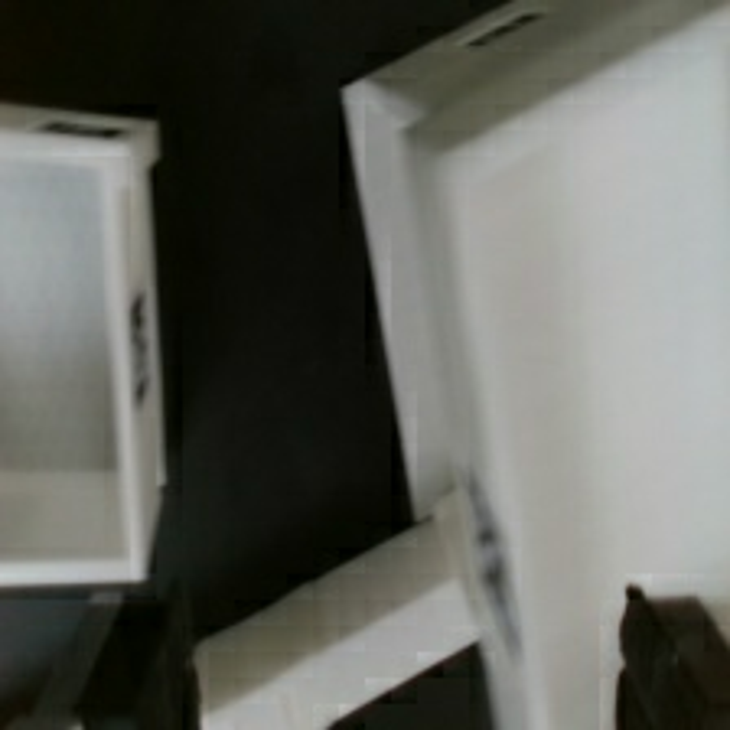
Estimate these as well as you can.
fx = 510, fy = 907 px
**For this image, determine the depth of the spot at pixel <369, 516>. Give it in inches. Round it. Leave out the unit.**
9

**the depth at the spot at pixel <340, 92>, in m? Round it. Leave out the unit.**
0.20

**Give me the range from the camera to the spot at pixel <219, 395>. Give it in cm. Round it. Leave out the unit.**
21

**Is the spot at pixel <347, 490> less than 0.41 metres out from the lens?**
yes

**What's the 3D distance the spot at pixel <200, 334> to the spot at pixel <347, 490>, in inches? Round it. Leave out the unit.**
3

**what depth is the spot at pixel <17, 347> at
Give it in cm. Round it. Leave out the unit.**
19

